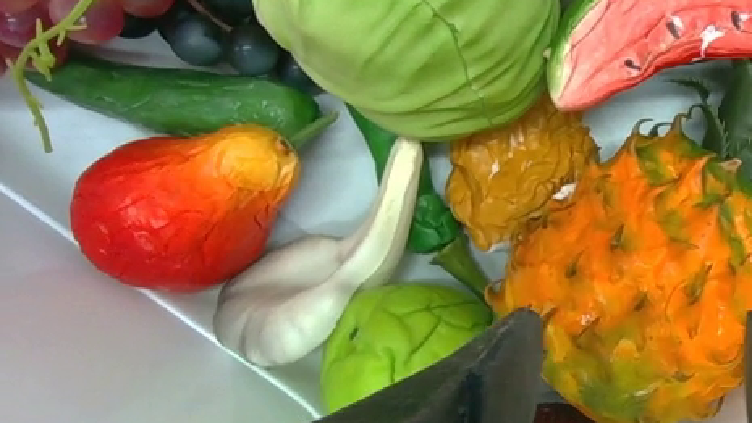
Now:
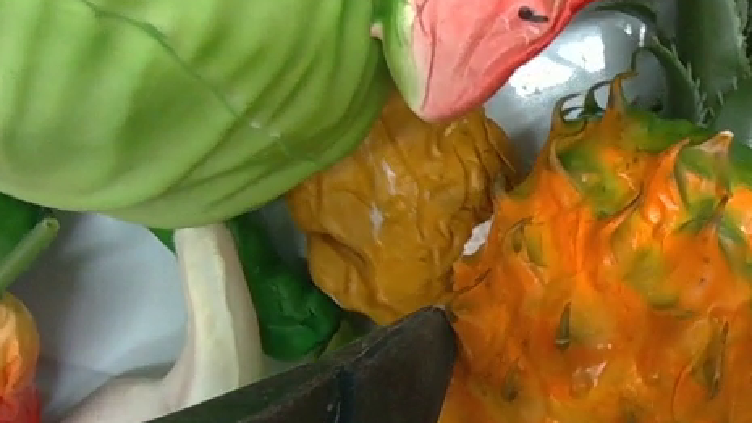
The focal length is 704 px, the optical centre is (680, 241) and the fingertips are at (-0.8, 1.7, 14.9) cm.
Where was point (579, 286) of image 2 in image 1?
[630, 220]
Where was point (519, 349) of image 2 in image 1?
[583, 249]
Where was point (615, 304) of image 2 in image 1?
[649, 235]
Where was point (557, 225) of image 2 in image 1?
[623, 185]
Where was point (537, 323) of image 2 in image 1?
[599, 236]
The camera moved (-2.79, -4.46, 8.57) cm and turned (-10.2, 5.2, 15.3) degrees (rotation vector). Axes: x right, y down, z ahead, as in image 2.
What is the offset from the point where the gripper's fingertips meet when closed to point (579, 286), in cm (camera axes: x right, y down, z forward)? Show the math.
Same point in image 1: (630, 220)
Lens distortion: small
With the camera's turn undone = (630, 220) rotated by (10.2, -5.2, -15.3) degrees = (543, 116)
Parallax in y = 116 − 286 = -170 px
Pixels from centre = 116 − 241 = -125 px
Depth = (focal length × move down − pixels from centre × move ahead) ÷ parallax = (704 × (-4.46) − (-125) × 8.57) ÷ (-170) = (-3139.84 − (-1071.25)) ÷ (-170) = -2068.59 ÷ (-170) = 12.2 cm
Right of the camera = (x − centre x) × depth ÷ focal length = (579 − 680) × 12.2 ÷ 704 = -1.8 cm
Down from the camera = (y − centre y) × depth ÷ focal length = (286 − 241) × 12.2 ÷ 704 = 0.8 cm
From the fingertips = (right, down, depth) − fingertips = (-1.8, 0.8, 12.2) − (-0.8, 1.7, 14.9) = (-1.0, -0.9, -2.7) cm
Would the fingertips close on that exact spot? no
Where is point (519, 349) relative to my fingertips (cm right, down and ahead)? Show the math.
Same point in image 1: (583, 249)
Lens distortion: small
With the camera's turn undone = (583, 249) rotated by (10.2, -5.2, -15.3) degrees = (505, 158)
Parallax in y = 158 − 349 = -191 px
Pixels from centre = 158 − 241 = -83 px
Depth = (focal length × move down − pixels from centre × move ahead) ÷ parallax = (704 × (-4.46) − (-83) × 8.57) ÷ (-191) = (-3139.84 − (-711.31)) ÷ (-191) = -2428.53 ÷ (-191) = 12.7 cm
Right of the camera = (x − centre x) × depth ÷ focal length = (519 − 680) × 12.7 ÷ 704 = -2.9 cm
Down from the camera = (y − centre y) × depth ÷ focal length = (349 − 241) × 12.7 ÷ 704 = 1.9 cm
From the fingertips = (right, down, depth) − fingertips = (-2.9, 1.9, 12.7) − (-0.8, 1.7, 14.9) = (-2.1, 0.2, -2.2) cm
Would the fingertips close on that exact spot? maybe
